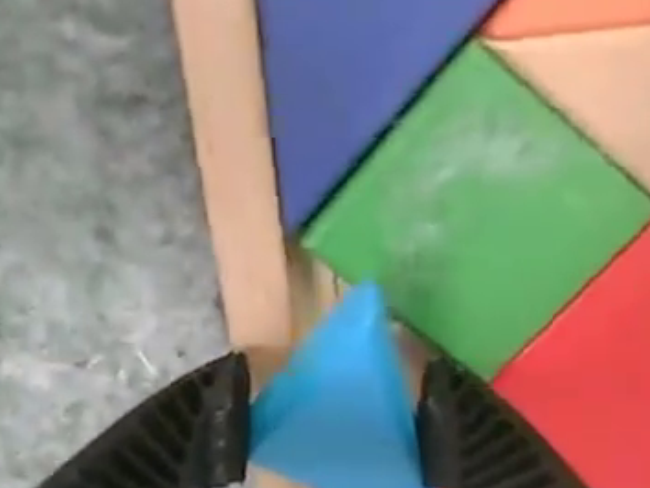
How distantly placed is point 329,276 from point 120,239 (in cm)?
3.2

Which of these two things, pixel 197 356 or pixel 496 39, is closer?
pixel 496 39

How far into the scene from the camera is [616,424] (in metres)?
0.134

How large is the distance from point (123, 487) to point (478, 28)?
0.239 ft

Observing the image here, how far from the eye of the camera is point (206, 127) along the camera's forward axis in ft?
0.370

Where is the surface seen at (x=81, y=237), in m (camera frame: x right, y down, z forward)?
(-0.036, -0.001, 0.124)

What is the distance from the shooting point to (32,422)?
0.133m

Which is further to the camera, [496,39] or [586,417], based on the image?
[586,417]

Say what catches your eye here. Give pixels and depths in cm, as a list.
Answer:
- single wooden tray (212,90): 11.2 cm
- green square (483,208): 11.9 cm

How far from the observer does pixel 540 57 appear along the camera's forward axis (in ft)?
0.367

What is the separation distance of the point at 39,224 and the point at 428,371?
61 millimetres

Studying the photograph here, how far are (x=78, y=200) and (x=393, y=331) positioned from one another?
0.052 m

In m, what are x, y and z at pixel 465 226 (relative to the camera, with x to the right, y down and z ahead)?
(0.020, -0.002, 0.120)

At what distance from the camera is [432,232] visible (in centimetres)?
12.0

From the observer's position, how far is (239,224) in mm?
118

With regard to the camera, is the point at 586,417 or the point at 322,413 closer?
the point at 322,413

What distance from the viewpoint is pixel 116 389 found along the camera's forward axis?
0.133 meters

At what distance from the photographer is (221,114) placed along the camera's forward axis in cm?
11.3
